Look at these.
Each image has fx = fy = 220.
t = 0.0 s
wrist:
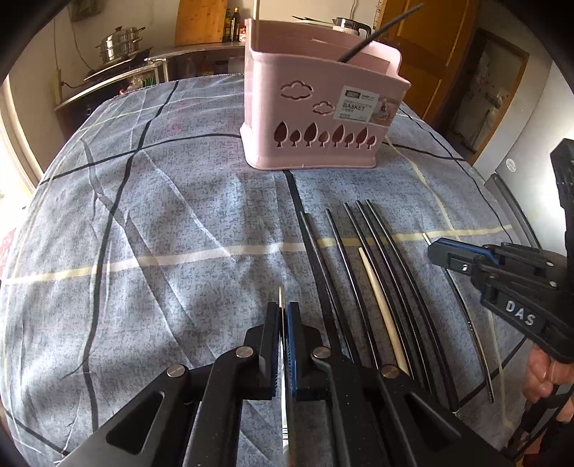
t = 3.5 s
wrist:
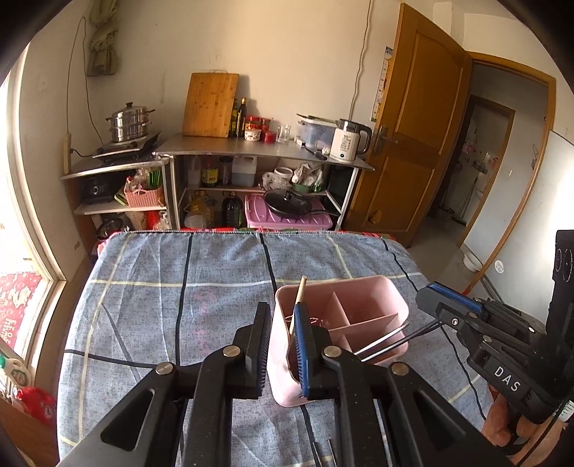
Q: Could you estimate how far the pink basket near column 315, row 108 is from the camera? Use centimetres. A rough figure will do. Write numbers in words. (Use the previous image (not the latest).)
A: Fifteen centimetres.
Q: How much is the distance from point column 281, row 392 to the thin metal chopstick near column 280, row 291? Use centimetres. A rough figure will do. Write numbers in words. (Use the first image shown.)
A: Six centimetres.
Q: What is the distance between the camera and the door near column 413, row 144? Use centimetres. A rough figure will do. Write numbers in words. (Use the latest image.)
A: One hundred nineteen centimetres.
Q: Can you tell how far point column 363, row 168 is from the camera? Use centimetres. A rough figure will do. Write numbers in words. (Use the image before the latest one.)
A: Twenty-one centimetres.
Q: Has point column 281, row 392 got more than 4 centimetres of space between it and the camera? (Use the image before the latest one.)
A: Yes.
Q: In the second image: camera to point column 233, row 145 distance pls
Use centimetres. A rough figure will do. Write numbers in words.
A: One hundred nine centimetres.
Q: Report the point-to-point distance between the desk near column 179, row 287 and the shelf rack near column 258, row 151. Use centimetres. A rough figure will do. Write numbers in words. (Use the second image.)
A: Ninety-one centimetres.
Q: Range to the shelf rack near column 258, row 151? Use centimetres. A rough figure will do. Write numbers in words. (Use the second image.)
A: One hundred five centimetres.
